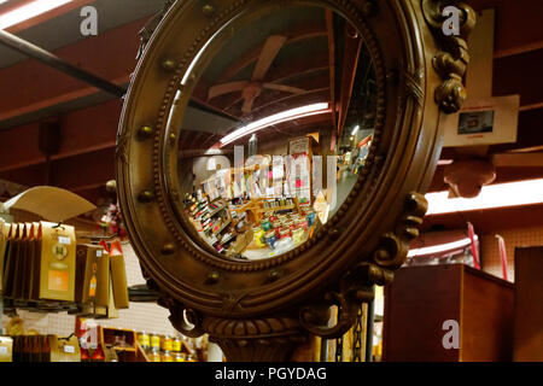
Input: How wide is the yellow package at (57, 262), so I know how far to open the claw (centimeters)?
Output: 9cm.
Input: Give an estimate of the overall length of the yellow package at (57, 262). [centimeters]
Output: 19cm.
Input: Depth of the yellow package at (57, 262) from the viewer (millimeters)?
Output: 2798mm.
